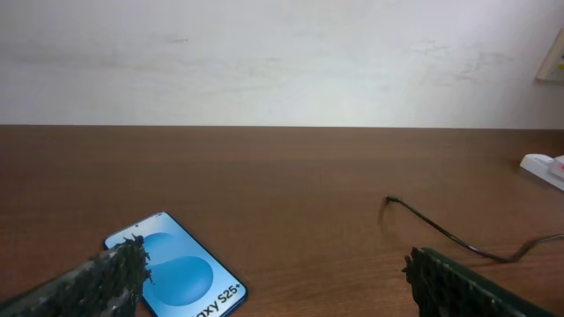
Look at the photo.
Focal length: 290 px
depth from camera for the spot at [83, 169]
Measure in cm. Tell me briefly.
Estimated at 43.7 cm.
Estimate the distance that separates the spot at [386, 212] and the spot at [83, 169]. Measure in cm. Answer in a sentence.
I'd say 46.3 cm.
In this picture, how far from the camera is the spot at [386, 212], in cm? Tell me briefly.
Depth: 41.5 cm.
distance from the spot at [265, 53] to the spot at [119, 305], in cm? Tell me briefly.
approx 54.8 cm
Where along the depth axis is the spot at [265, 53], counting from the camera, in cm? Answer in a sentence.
It's 56.9 cm away.
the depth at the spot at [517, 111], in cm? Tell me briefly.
Approximately 78.4 cm.
